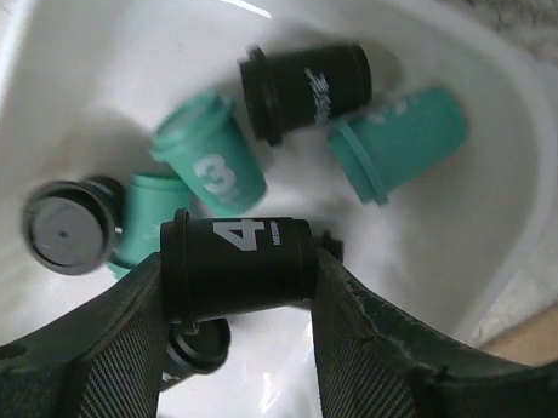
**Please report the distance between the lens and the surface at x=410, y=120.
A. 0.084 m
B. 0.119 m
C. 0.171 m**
C

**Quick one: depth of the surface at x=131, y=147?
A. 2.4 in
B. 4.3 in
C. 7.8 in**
C

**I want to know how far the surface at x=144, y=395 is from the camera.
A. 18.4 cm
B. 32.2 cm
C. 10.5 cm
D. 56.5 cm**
C

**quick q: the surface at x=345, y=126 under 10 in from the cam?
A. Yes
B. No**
A

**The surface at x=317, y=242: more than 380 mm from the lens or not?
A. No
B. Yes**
A

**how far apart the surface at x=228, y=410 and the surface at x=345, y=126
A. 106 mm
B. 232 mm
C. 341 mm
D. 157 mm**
D

